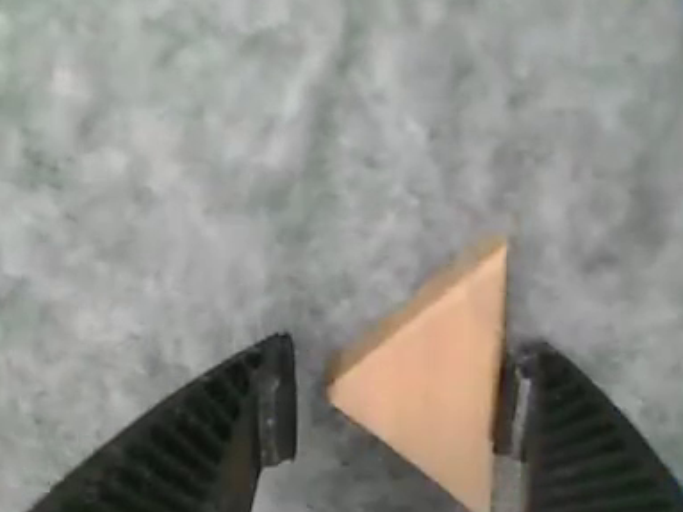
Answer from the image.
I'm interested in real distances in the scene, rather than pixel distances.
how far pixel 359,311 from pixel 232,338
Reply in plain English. The vector from pixel 359,311 to pixel 232,338 has a length of 20 mm.
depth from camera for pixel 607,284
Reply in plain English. The image puts pixel 607,284 at a depth of 117 mm.
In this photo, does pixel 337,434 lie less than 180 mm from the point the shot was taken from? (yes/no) Yes.
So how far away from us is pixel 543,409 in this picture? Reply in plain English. The distance between the lens and pixel 543,409 is 108 mm.
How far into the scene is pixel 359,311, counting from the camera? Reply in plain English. From the lens, pixel 359,311 is about 120 mm away.
